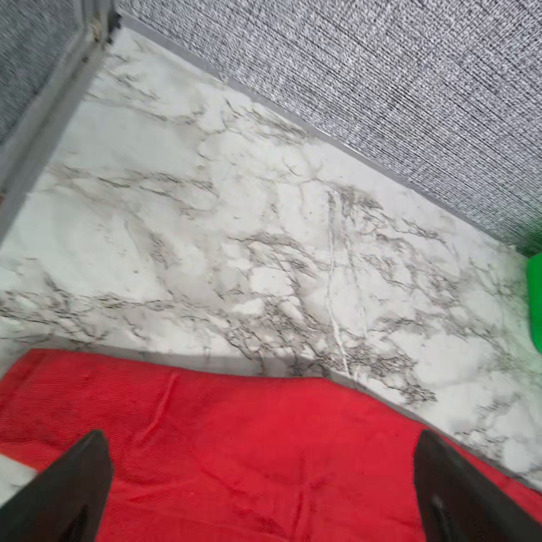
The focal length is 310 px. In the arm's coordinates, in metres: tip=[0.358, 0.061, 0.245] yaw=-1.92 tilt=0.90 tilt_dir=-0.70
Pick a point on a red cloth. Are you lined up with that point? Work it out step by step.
Red cloth: pixel (250, 459)
Going straight down, the gripper lands at: (162, 411)
Error right in the image ~ 0.086 m
Error up in the image ~ -0.041 m
Image right, in the arm's axes = (cos(yaw), sin(yaw)) = (cos(-1.92), sin(-1.92)) = (-0.342, -0.940)
Image up, in the arm's axes = (-sin(yaw), cos(yaw)) = (0.940, -0.342)
Move = error right * image right + error up * image up = 0.086 * (-0.342, -0.940) + (-0.041) * (0.940, -0.342) = (-0.068, -0.067) m
Target = tip + move = (0.358, 0.061) + (-0.068, -0.067) = (0.290, -0.006) m
Distance to move = sqrt((-0.068)**2 + (-0.067)**2) = 0.095 m
Lined up (within 0.02 m)? 0.095 >= 0.02, so no
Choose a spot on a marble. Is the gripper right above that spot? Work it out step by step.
Marble: pixel (209, 243)
Going straight down, the gripper lands at: (162, 411)
Error right in the image ~ 0.040 m
Error up in the image ~ 0.166 m
Image right, in the arm's axes = (cos(yaw), sin(yaw)) = (cos(-1.92), sin(-1.92)) = (-0.342, -0.940)
Image up, in the arm's axes = (-sin(yaw), cos(yaw)) = (0.940, -0.342)
Move = error right * image right + error up * image up = 0.040 * (-0.342, -0.940) + 0.166 * (0.940, -0.342) = (0.142, -0.094) m
Target = tip + move = (0.358, 0.061) + (0.142, -0.094) = (0.500, -0.033) m
Distance to move = sqrt(0.142**2 + (-0.094)**2) = 0.170 m
Lined up (within 0.02 m)? 0.170 >= 0.02, so no
